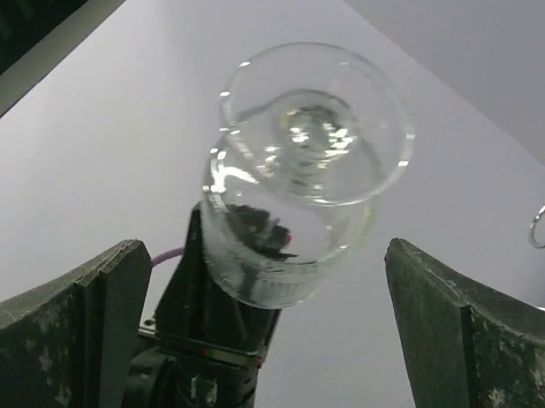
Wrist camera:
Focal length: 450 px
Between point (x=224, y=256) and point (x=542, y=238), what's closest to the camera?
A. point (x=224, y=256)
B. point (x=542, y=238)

A

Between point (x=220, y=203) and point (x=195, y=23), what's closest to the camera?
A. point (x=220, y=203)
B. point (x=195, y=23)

A

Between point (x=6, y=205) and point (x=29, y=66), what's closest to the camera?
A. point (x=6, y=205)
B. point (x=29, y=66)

A

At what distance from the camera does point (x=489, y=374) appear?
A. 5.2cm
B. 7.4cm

B

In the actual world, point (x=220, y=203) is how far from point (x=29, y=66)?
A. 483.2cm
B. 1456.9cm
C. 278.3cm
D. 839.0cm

C

